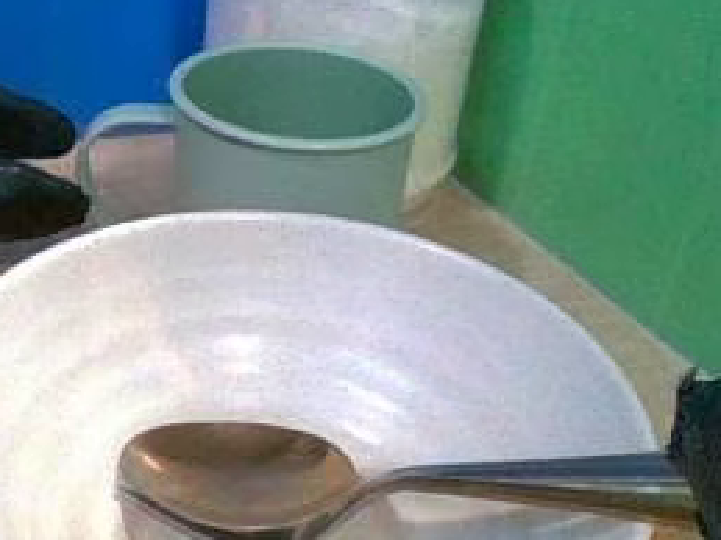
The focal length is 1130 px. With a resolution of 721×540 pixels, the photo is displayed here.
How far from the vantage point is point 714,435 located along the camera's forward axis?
9.6 centimetres

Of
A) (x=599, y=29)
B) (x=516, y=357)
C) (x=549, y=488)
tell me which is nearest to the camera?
(x=549, y=488)

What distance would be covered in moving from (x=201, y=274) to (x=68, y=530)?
8.2 cm

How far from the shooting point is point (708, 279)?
409 millimetres

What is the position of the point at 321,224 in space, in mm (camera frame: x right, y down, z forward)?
(-12, -13, 318)

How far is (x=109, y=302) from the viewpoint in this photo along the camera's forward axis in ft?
0.985

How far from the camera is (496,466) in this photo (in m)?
0.250

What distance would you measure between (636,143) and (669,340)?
7.4 cm

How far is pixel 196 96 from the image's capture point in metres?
0.384

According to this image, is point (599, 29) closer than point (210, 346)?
No

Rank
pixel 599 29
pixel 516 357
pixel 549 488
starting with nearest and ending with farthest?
pixel 549 488
pixel 516 357
pixel 599 29

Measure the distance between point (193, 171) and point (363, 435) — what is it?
0.110 m

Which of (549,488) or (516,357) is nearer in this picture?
(549,488)

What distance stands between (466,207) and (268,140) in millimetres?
176

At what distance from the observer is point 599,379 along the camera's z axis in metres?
0.276

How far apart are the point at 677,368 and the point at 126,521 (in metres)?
0.223

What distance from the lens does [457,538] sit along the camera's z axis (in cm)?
27.7

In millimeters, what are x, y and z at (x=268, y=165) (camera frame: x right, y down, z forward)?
(-29, -32, 346)

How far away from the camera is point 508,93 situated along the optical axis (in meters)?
0.480

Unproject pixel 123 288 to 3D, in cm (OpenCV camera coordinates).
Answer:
(-6.5, 0.5, 30.3)

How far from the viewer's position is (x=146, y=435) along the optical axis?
0.986ft

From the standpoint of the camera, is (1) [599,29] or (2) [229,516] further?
(1) [599,29]

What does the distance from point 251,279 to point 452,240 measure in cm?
17.6
